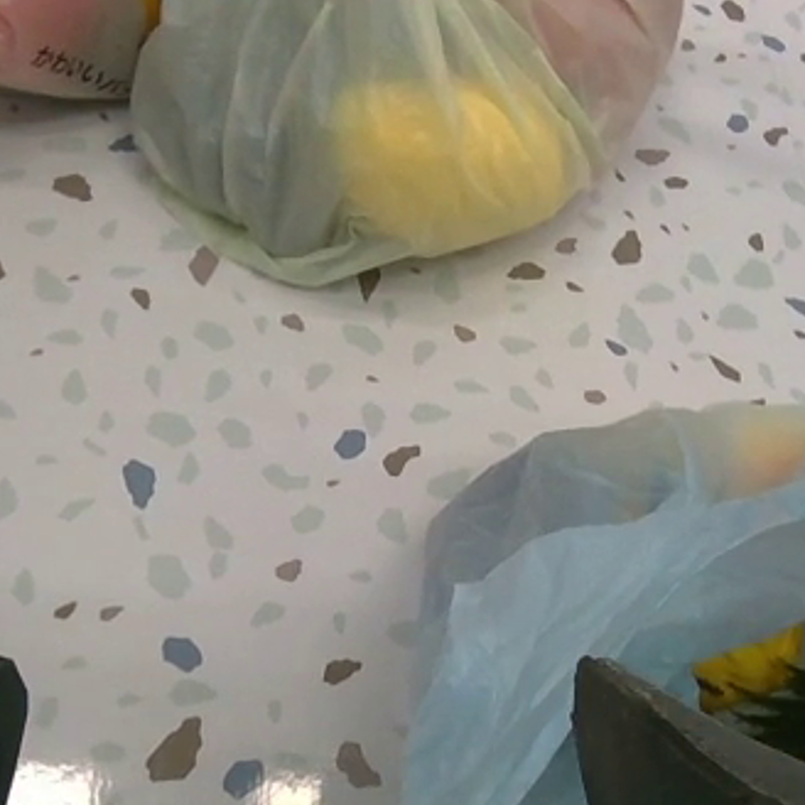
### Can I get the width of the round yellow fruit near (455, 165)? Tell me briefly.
67 mm or so.

